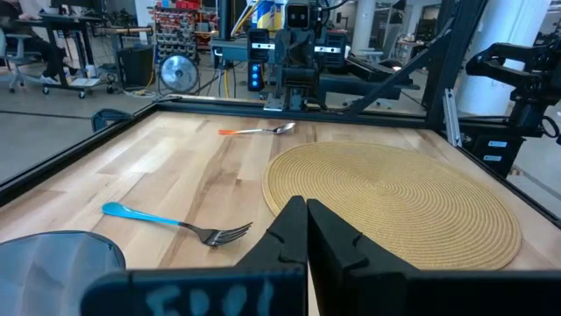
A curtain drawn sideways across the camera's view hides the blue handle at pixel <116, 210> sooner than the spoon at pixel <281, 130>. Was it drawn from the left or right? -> left
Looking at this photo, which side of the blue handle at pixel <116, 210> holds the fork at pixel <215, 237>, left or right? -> right
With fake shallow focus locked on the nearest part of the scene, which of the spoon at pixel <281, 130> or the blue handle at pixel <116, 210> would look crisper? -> the blue handle
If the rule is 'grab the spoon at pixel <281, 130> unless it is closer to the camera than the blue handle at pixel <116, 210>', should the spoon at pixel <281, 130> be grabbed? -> yes
